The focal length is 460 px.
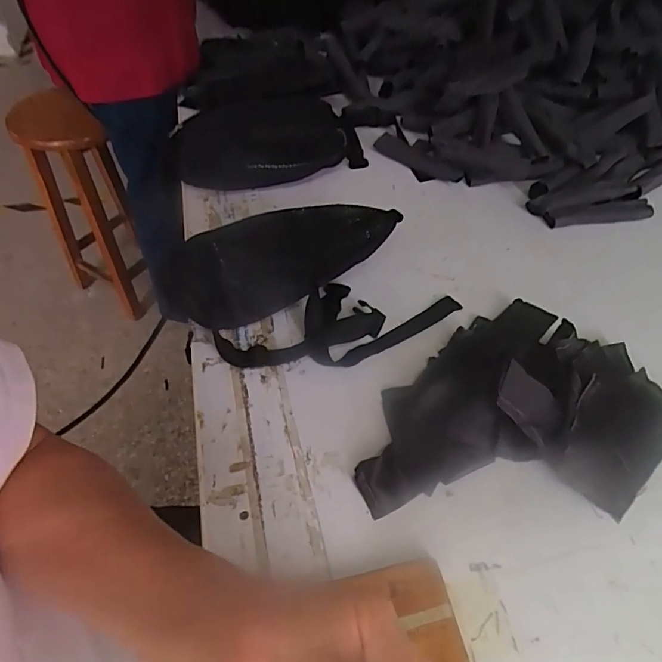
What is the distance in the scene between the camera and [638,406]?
1.506 ft

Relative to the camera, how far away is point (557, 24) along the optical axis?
73.8cm

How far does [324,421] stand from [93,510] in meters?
0.239

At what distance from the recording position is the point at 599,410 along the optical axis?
17.40 inches

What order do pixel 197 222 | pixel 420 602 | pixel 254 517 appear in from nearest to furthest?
pixel 420 602 < pixel 254 517 < pixel 197 222

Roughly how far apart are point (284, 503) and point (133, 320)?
1.395 metres

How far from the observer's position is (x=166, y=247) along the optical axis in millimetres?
1315

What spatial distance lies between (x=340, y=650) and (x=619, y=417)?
385 millimetres

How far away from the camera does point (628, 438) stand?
0.435 meters

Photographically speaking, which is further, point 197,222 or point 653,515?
point 197,222

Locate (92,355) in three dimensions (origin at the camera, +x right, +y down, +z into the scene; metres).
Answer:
(-0.794, 0.080, 1.523)

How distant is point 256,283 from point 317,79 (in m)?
0.618

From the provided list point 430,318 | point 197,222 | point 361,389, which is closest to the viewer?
point 361,389

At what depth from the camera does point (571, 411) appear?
1.435 ft

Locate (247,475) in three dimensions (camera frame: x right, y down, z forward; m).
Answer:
(-0.078, 0.135, 0.428)

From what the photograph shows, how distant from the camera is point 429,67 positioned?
2.755 feet

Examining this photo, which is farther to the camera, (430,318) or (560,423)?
(430,318)

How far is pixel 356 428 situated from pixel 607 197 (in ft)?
1.696

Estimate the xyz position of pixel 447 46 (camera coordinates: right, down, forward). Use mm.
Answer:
(210, -512, 823)

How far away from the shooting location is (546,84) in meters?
0.746

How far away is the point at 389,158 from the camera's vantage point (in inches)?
30.15

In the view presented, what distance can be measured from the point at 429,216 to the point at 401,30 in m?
0.445
